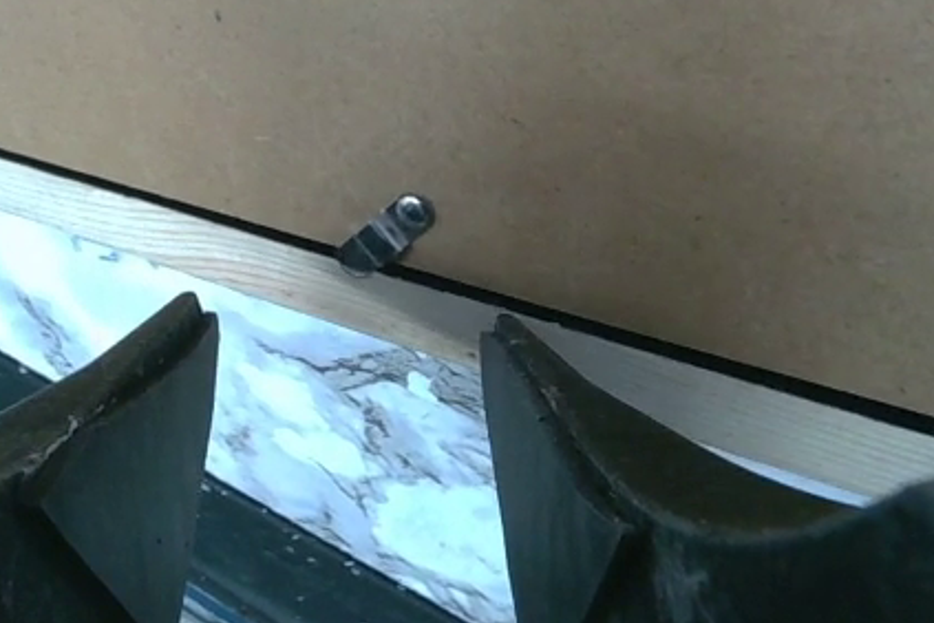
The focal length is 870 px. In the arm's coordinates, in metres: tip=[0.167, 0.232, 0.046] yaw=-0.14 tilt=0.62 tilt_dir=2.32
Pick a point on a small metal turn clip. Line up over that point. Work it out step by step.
Small metal turn clip: at (385, 228)
Spot straight below the gripper: (403, 278)
Error right in the image ≈ -0.003 m
Error up in the image ≈ 0.010 m
Image right, in the arm's axes = (cos(yaw), sin(yaw)) = (cos(-0.14), sin(-0.14)) = (0.990, -0.140)
Image up, in the arm's axes = (-sin(yaw), cos(yaw)) = (0.140, 0.990)
Move = error right · image right + error up · image up = -0.003 · (0.990, -0.140) + 0.010 · (0.140, 0.990) = (-0.002, 0.010) m
Goal = tip + move = (0.167, 0.232) + (-0.002, 0.010) = (0.165, 0.242) m
Length of the move = √((-0.002)² + 0.010²) = 0.010 m
Lined up before moving (within 0.02 m)? 0.010 < 0.02, so yes
